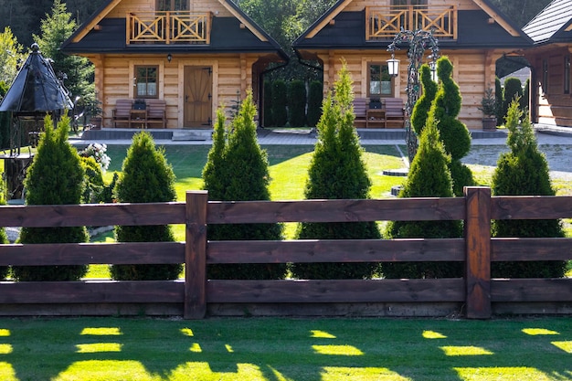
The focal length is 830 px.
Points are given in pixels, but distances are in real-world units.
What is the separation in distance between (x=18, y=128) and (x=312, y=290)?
741cm

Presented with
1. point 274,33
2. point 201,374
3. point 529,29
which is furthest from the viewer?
point 274,33

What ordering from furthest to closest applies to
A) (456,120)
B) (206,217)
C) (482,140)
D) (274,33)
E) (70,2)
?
(70,2) → (274,33) → (482,140) → (456,120) → (206,217)

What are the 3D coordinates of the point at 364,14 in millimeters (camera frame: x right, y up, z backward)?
(2458, 5550, -26203)

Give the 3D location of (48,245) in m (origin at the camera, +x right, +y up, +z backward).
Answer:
(-1.73, -0.40, -6.09)

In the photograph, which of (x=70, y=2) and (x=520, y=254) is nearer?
(x=520, y=254)

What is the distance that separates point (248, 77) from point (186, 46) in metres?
2.20

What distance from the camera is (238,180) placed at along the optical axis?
21.7ft

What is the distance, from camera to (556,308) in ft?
20.2

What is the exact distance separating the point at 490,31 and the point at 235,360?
2242 centimetres

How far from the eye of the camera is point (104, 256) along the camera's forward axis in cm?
606

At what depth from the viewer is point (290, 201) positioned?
6082mm

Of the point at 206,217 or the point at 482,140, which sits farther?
the point at 482,140

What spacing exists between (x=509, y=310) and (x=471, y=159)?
12664 millimetres

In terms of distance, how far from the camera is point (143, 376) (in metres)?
4.75

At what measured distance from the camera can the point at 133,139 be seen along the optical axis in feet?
22.1

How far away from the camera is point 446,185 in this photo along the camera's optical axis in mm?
6617

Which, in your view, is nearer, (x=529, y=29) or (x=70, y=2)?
(x=529, y=29)

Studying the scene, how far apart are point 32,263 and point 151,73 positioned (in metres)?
21.8

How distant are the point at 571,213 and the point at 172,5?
75.1ft

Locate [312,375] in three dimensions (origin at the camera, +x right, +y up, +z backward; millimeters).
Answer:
(154, -1061, -4762)

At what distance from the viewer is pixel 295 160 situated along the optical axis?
726 inches

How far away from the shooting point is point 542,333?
18.5 ft
